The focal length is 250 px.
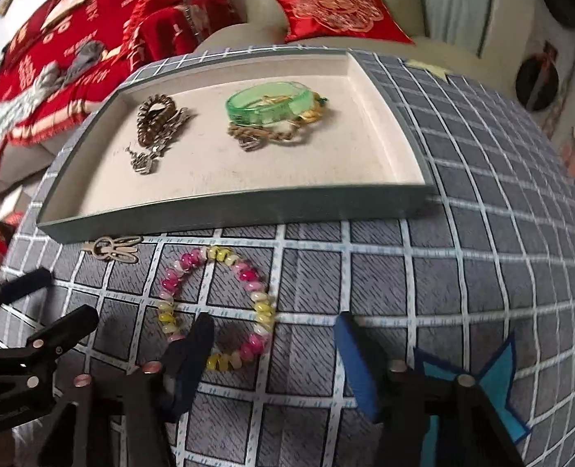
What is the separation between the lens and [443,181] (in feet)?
0.556

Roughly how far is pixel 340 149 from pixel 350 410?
17.3cm

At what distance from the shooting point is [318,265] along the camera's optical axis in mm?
140

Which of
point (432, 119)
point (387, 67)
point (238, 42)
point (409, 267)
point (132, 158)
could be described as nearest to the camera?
point (409, 267)

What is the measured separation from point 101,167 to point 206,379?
22.3 cm

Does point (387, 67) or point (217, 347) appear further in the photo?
point (387, 67)

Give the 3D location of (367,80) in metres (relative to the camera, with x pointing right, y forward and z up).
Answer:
(0.076, 0.196, 0.143)

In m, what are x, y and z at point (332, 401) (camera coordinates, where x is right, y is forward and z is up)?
(0.024, 0.103, -0.081)

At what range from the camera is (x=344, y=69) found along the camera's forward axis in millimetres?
243

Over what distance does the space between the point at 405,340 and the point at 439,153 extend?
0.534 ft

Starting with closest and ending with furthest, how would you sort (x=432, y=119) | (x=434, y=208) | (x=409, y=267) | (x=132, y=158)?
(x=409, y=267) < (x=434, y=208) < (x=132, y=158) < (x=432, y=119)

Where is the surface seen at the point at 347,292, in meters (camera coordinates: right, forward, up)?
(0.032, 0.131, -0.032)

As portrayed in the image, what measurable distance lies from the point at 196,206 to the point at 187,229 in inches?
1.12

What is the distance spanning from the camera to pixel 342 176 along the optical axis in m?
0.169

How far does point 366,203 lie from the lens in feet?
0.446

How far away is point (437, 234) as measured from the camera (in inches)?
5.76

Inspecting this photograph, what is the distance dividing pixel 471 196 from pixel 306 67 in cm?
21.7

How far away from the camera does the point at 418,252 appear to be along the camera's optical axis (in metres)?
0.141

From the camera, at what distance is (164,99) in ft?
0.661

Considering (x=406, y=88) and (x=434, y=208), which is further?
(x=406, y=88)

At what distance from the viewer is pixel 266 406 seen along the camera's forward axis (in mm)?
103

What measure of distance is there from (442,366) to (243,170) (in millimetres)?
180

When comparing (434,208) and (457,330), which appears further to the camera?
(434,208)
